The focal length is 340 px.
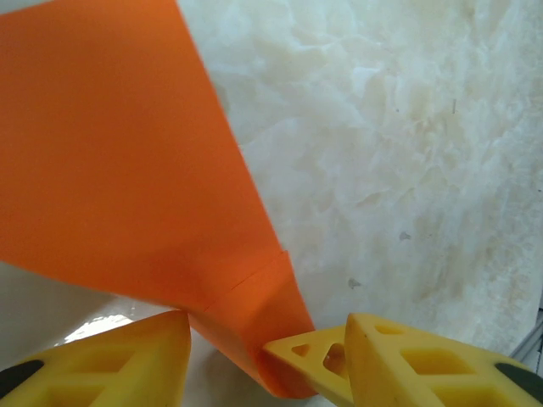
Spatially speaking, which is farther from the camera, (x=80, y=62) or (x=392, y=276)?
(x=392, y=276)

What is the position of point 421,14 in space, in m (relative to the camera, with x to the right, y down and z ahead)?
(0.086, -0.106, 0.182)

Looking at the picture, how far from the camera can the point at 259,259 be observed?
0.449 feet

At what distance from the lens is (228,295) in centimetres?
12.7

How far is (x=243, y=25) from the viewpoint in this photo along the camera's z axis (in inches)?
4.56

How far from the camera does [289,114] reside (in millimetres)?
136

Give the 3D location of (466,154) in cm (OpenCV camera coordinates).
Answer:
(15.1, -3.9, 24.9)

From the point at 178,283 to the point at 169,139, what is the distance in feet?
0.16

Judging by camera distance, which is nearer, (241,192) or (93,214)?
(93,214)

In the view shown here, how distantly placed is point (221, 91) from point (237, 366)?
4.41 inches

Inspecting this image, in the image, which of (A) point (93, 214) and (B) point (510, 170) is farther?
(B) point (510, 170)

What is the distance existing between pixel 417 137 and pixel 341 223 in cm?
8.0

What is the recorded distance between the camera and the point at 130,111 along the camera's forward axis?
0.322ft

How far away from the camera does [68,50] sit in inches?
3.37

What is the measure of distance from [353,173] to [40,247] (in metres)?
0.13

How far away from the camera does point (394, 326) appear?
0.08 m

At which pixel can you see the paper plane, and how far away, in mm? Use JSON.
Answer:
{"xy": [127, 161], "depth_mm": 100}

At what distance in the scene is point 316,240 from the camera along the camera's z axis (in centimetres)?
16.0
